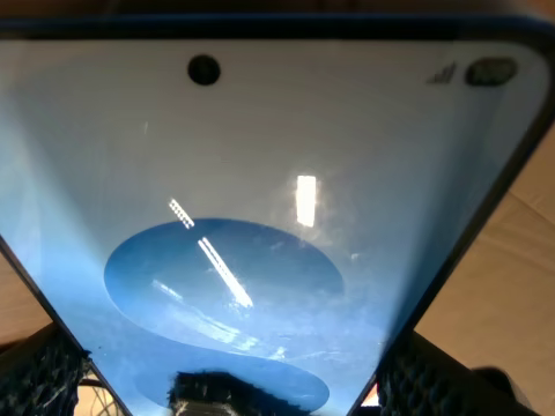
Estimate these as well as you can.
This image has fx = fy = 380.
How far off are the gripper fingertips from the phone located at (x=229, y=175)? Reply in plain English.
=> Straight-line range from the fingertips to the phone located at (x=229, y=175): 5.3cm.
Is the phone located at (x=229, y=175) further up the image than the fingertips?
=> Yes.
